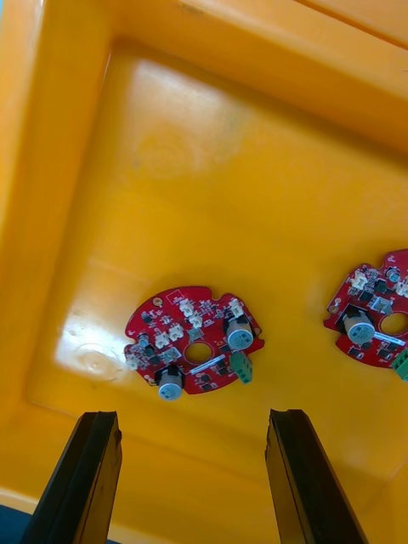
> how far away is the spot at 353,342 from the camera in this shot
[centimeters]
22.8 cm
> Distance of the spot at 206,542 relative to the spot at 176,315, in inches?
6.4 in
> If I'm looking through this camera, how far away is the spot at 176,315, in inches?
8.7 in
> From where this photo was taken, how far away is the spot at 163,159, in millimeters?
201 mm
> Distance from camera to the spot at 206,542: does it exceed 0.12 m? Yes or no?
yes
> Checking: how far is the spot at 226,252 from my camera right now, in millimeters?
216 mm
